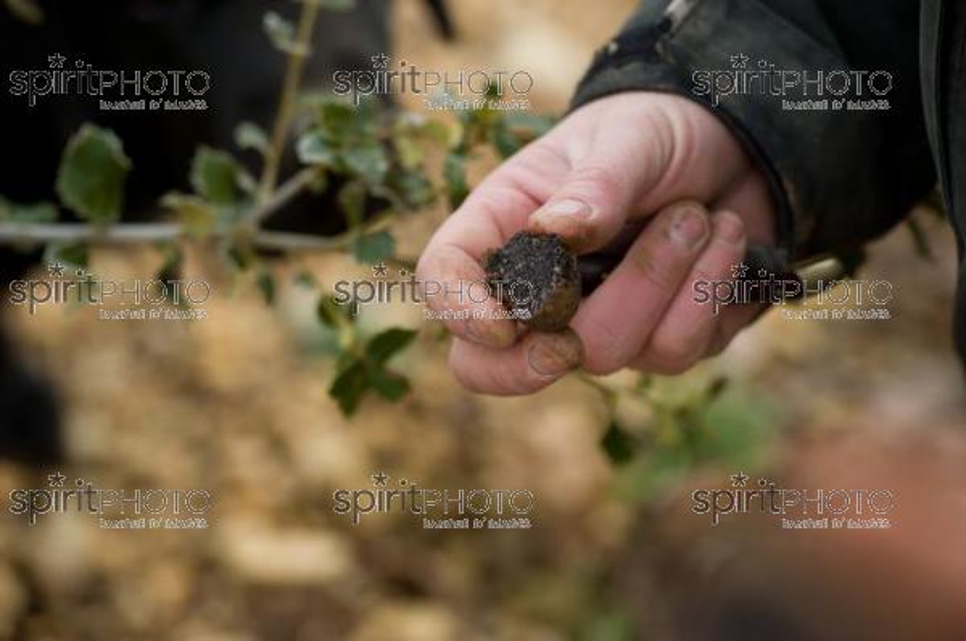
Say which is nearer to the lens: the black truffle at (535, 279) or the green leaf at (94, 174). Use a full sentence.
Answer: From the camera's viewpoint, the closer of the black truffle at (535, 279) and the green leaf at (94, 174) is the black truffle.
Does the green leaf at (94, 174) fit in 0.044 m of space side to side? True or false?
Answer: True
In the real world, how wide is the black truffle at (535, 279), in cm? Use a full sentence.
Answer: The black truffle at (535, 279) is approximately 3.1 cm in width.
